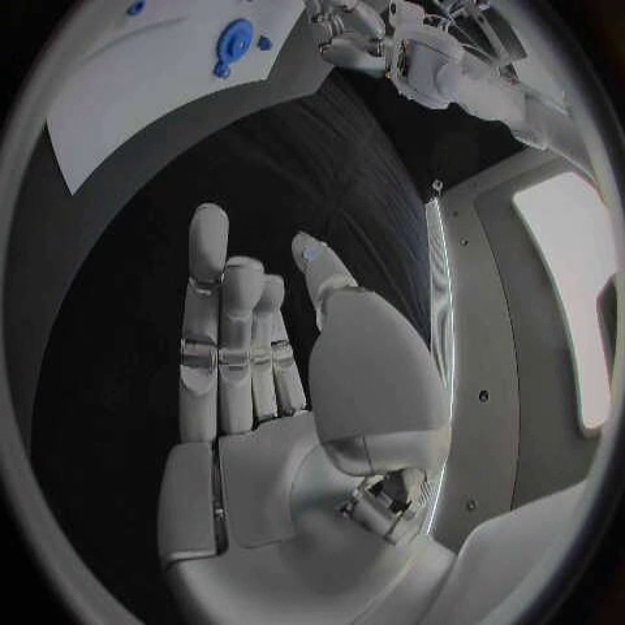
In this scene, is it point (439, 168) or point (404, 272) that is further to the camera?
point (439, 168)

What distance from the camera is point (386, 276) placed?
3.139 feet

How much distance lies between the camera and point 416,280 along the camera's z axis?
120.3cm

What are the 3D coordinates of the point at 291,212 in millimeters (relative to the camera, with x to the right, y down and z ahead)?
(-65, -318, 655)

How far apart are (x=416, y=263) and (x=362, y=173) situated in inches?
28.40

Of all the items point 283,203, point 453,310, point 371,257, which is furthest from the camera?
point 453,310

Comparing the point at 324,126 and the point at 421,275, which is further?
the point at 421,275

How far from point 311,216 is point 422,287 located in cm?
108.7

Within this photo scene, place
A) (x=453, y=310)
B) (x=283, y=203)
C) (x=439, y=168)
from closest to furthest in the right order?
1. (x=283, y=203)
2. (x=453, y=310)
3. (x=439, y=168)

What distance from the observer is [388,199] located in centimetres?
124.0

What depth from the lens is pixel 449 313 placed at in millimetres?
1274

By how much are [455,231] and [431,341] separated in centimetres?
128.2

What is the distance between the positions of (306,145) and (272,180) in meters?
0.383

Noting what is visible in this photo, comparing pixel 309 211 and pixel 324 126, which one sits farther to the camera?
pixel 324 126

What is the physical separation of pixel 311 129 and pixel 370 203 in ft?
1.781

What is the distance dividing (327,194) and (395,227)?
0.679m

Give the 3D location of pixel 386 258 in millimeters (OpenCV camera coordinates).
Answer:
(484, -266, 999)

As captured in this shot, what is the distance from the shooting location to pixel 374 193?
111.3 centimetres

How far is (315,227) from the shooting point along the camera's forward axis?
0.721m

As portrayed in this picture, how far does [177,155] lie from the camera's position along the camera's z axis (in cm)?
21.1

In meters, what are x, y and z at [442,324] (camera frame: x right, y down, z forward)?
(1.124, 0.083, 1.212)

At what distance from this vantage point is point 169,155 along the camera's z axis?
0.634ft

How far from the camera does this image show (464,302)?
3.950ft
